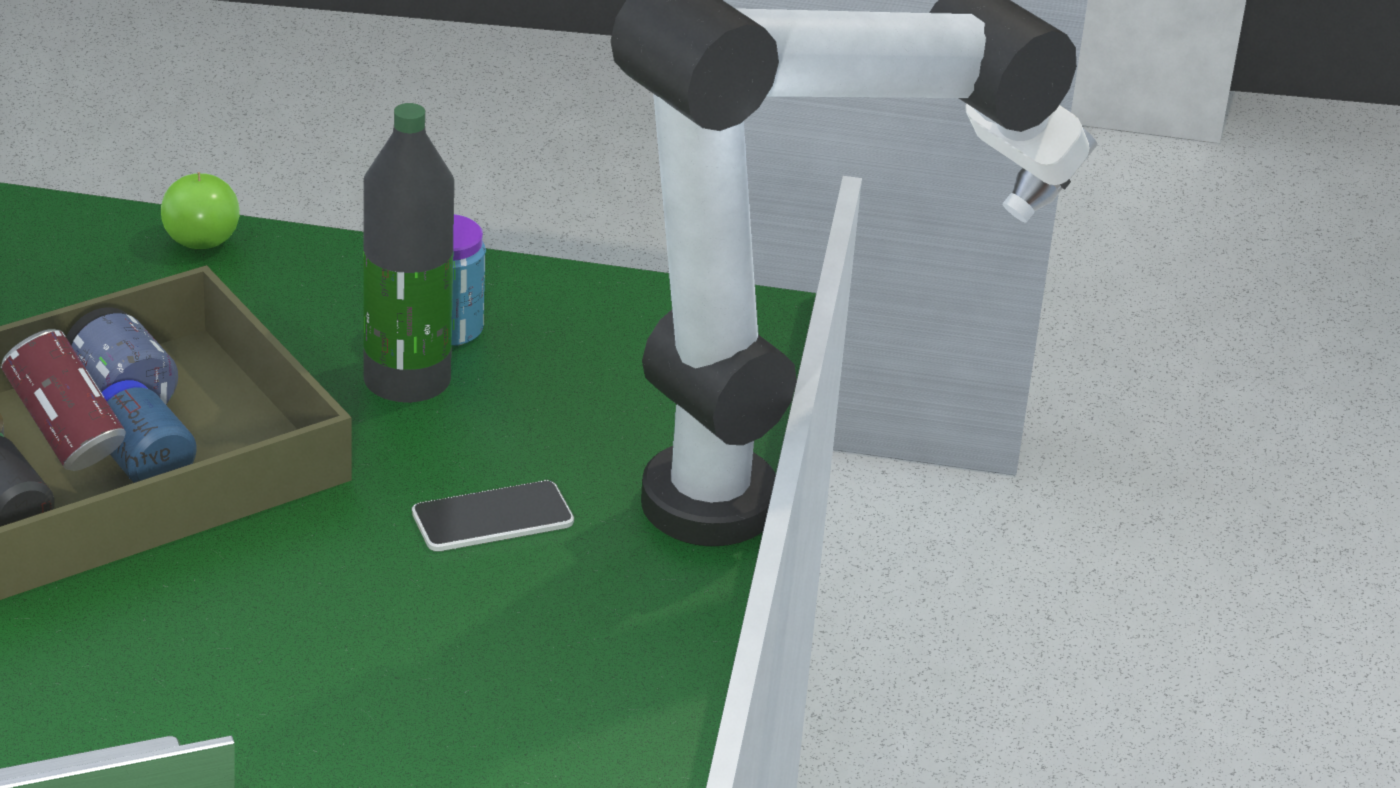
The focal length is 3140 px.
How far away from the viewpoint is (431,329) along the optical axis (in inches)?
121.81

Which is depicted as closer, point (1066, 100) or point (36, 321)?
point (36, 321)

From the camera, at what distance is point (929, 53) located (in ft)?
9.076

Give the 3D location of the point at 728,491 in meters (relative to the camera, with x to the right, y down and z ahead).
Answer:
(0.027, 0.092, 2.972)

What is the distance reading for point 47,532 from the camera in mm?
2839

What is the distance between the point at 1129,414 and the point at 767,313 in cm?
141.9

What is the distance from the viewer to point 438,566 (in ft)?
9.602

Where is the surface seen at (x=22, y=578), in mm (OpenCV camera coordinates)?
(-616, 168, 2851)

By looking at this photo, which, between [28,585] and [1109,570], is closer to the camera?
[28,585]

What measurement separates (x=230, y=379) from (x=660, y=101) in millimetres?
664

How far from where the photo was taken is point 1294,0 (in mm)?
5299

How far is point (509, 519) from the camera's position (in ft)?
9.769

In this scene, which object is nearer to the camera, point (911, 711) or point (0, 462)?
point (0, 462)

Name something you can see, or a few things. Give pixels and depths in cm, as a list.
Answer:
- phone (492, 515): 298.1 cm

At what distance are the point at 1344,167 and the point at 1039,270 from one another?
115.9 centimetres

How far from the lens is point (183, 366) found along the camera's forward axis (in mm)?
3156

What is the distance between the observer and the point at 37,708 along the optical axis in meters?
2.733

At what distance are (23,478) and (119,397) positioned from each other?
144 mm
